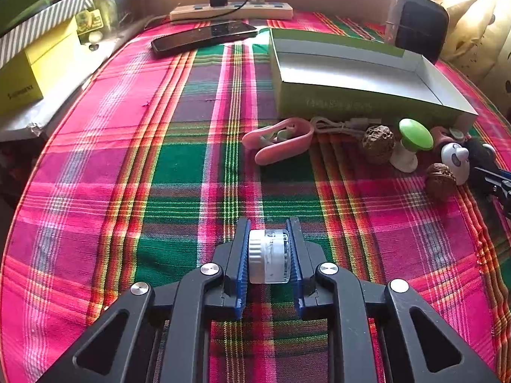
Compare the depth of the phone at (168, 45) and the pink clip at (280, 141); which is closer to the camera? The pink clip.
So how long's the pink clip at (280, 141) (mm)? Looks like 44 millimetres.
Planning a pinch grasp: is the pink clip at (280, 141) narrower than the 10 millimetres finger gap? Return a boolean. False
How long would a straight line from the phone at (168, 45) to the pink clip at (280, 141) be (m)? 0.243 metres or so.
